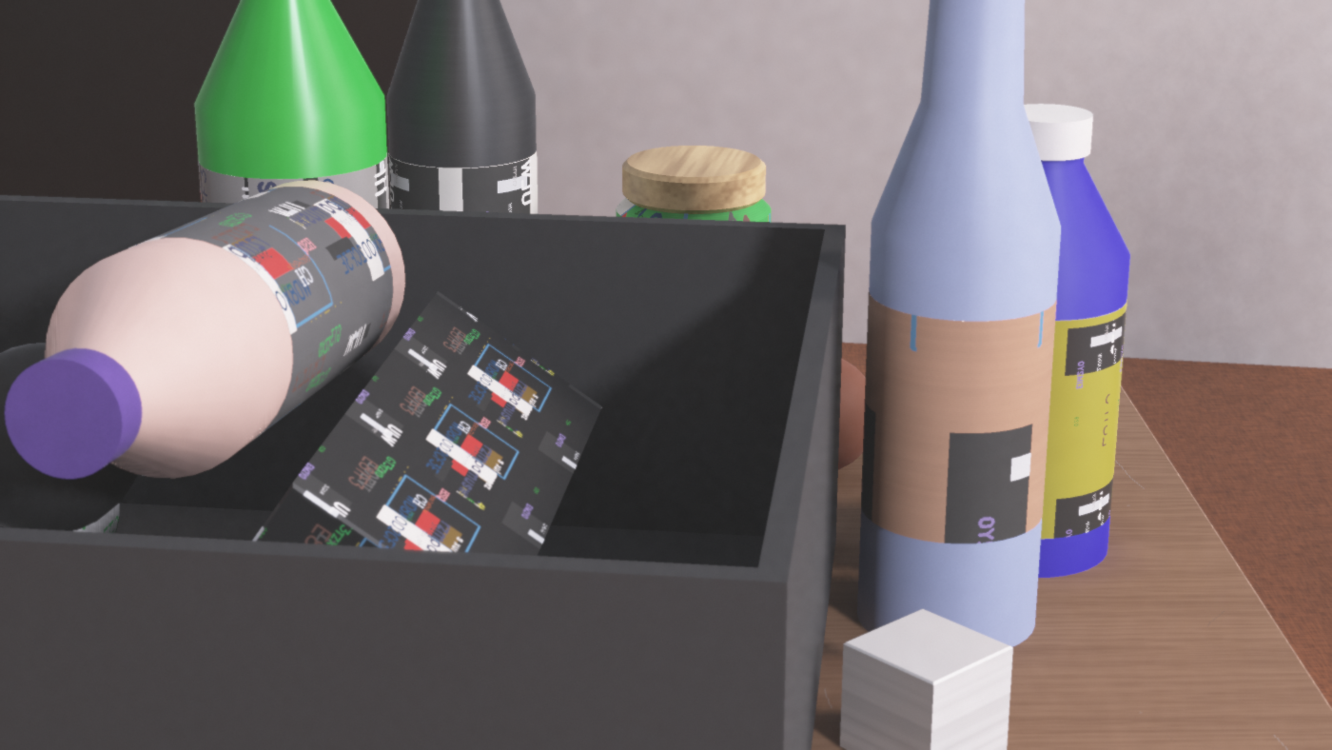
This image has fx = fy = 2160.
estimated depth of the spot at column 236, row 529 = 793 millimetres
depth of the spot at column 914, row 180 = 668 millimetres
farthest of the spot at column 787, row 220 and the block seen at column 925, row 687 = the spot at column 787, row 220
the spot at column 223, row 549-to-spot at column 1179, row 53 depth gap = 3051 millimetres
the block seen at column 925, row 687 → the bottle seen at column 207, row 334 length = 223 millimetres
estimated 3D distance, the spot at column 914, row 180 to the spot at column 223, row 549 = 271 millimetres
